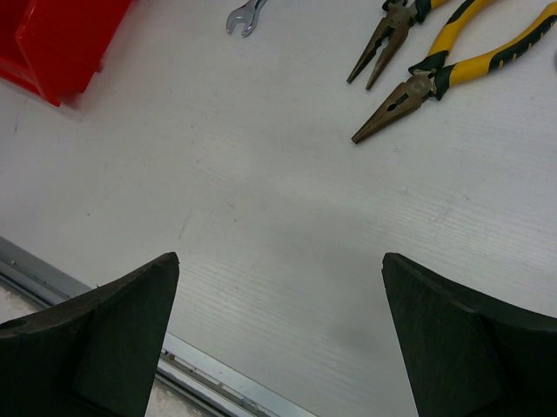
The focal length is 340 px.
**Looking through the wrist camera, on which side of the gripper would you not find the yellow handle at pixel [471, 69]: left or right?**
left

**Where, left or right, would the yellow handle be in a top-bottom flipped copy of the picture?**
right

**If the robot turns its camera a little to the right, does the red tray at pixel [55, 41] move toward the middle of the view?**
no

